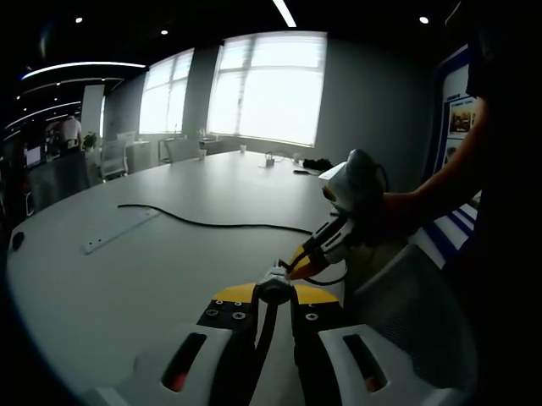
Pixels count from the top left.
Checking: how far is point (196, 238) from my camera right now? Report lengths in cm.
42.2cm
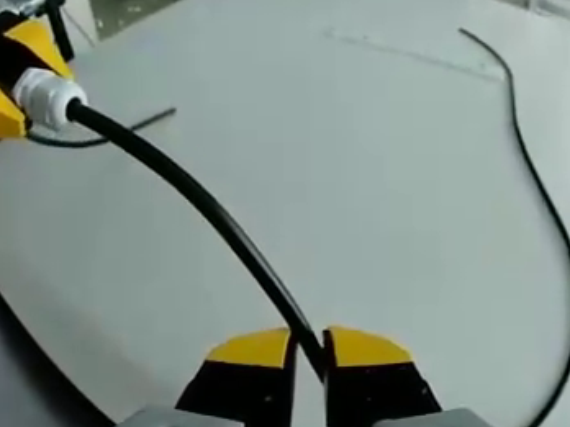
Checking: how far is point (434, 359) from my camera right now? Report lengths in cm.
20.2cm
